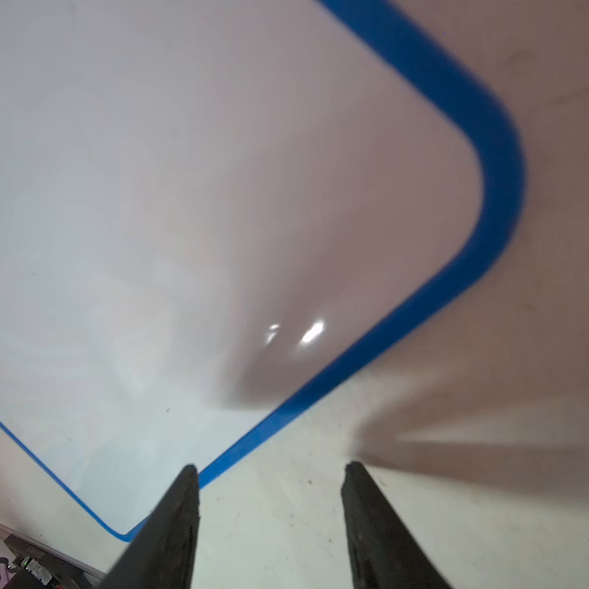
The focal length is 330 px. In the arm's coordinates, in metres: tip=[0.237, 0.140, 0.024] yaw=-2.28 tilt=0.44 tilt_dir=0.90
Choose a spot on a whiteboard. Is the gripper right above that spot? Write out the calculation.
Whiteboard: pixel (165, 191)
Where the gripper would land: (303, 428)
Offset right in the picture ≈ -0.039 m
Offset up in the picture ≈ 0.070 m
Picture right, in the arm's axes = (cos(yaw), sin(yaw)) = (cos(-2.28), sin(-2.28)) = (-0.651, -0.759)
Picture up, in the arm's axes = (-sin(yaw), cos(yaw)) = (0.759, -0.651)
Move = offset right × picture right + offset up × picture up = -0.039 × (-0.651, -0.759) + 0.070 × (0.759, -0.651) = (0.079, -0.016) m
New position = tip + move = (0.237, 0.140) + (0.079, -0.016) = (0.316, 0.124) m
Length of the move = √(0.079² + (-0.016)²) = 0.081 m
Lined up (within 0.02 m)? 0.081 ≥ 0.02, so no
